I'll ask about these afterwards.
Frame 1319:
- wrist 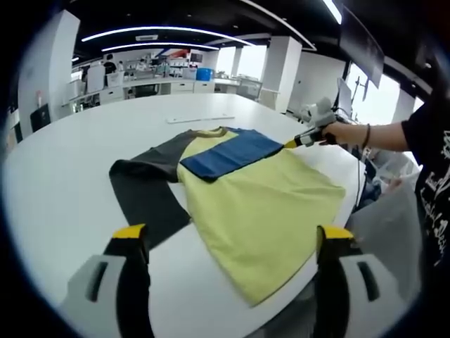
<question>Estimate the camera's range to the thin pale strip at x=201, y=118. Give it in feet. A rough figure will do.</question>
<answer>2</answer>
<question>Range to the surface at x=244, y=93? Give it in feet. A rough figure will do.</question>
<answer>9</answer>
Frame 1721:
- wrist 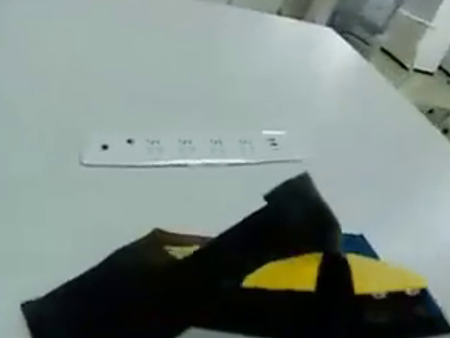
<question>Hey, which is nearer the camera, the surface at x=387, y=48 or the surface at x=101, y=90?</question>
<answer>surface at x=101, y=90</answer>
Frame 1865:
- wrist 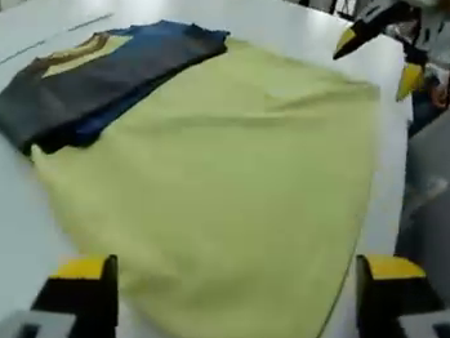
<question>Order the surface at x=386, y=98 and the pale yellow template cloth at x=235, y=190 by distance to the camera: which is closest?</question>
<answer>pale yellow template cloth at x=235, y=190</answer>
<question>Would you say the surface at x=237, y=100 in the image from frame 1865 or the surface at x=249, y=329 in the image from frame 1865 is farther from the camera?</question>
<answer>surface at x=237, y=100 in the image from frame 1865</answer>
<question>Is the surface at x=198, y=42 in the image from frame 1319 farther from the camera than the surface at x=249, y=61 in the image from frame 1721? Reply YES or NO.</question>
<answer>YES</answer>
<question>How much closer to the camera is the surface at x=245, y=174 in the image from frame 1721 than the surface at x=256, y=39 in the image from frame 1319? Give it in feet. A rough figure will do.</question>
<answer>13</answer>
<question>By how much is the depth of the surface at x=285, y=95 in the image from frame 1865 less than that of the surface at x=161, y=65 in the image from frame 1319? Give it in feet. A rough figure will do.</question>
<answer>13</answer>
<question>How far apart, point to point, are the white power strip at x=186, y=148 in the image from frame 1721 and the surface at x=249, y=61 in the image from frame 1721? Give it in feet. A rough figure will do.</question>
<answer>1</answer>
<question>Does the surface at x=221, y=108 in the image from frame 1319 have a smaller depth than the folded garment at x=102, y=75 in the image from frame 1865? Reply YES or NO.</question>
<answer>NO</answer>
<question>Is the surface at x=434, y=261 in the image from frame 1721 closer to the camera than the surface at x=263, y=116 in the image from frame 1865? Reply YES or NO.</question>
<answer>NO</answer>
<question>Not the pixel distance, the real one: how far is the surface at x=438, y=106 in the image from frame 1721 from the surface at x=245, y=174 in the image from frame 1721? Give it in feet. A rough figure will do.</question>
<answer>11</answer>
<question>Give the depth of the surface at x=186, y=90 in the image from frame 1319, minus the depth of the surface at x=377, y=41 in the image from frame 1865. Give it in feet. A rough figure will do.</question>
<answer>5</answer>
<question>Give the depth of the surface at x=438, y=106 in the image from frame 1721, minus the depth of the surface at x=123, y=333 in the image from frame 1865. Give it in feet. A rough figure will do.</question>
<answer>9</answer>
